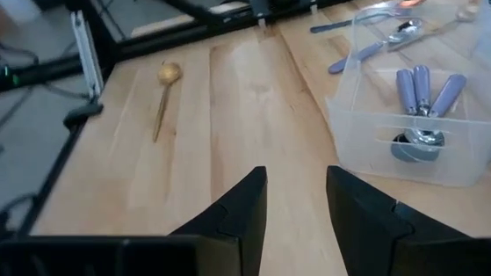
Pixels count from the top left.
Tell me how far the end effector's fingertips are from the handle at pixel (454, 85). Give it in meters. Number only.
0.295
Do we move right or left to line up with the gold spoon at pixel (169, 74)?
left
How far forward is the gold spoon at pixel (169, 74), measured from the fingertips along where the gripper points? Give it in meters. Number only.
0.370
